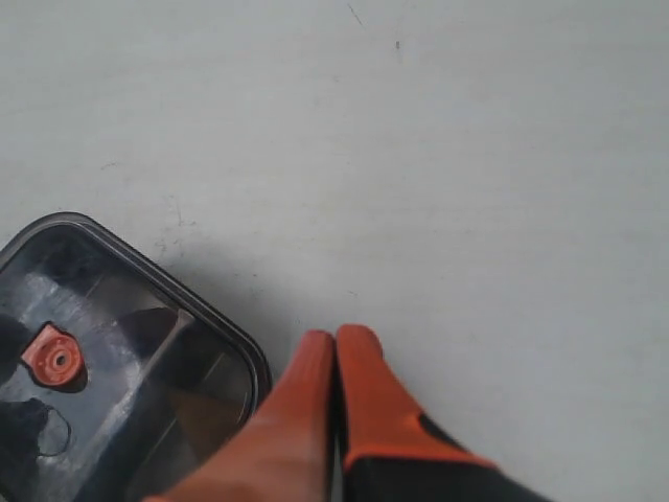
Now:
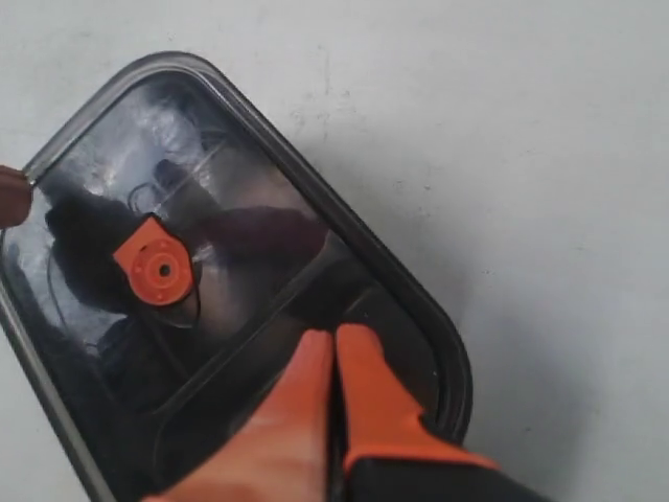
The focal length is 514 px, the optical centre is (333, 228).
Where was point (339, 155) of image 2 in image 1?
[192, 265]
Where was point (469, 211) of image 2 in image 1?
[284, 285]
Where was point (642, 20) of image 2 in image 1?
[365, 152]
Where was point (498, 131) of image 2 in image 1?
[294, 230]
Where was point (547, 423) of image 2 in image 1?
hidden
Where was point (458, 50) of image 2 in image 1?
[263, 185]
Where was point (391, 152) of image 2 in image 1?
[228, 256]
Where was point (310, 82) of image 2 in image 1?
[168, 220]
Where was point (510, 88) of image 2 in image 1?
[298, 203]
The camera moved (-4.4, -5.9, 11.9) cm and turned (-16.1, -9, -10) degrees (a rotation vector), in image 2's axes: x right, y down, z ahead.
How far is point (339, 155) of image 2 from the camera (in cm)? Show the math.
Match in image 1: (192, 265)
Lens distortion: small
Without the rotation = (192, 265) rotated by (16.1, 9, 10) degrees = (282, 102)
Disparity in x = 282 - 339 = -57 px
Pixels from centre = 282 - 333 = -51 px
Depth = (focal length · move right - pixels from centre · move ahead) / disparity = (514 · (-4.4) - (-51) · 11.9) / (-57) = (-2261.6 - (-606.9)) / (-57) = -1654.7 / (-57) = 29.0 cm
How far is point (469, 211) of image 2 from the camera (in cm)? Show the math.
Match in image 1: (284, 285)
Lens distortion: small
Without the rotation = (284, 285) rotated by (16.1, 9, 10) degrees = (369, 138)
Disparity in x = 369 - 469 = -100 px
Pixels from centre = 369 - 333 = 36 px
Depth = (focal length · move right - pixels from centre · move ahead) / disparity = (514 · (-4.4) - 36 · 11.9) / (-100) = (-2261.6 - 428.4) / (-100) = -2690 / (-100) = 26.9 cm
